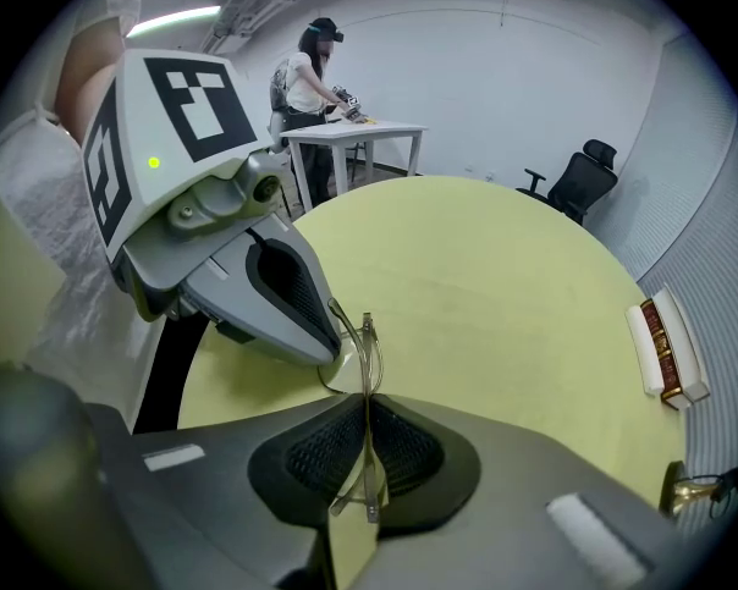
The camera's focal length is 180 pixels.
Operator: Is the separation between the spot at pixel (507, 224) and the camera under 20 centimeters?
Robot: no
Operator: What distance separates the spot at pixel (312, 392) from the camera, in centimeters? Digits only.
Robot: 13.3
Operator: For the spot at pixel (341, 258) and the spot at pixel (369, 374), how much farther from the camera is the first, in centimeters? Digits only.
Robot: 8.5
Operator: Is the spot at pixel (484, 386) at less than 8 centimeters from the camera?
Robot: no
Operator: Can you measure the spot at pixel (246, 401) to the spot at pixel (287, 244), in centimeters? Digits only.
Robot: 13.2
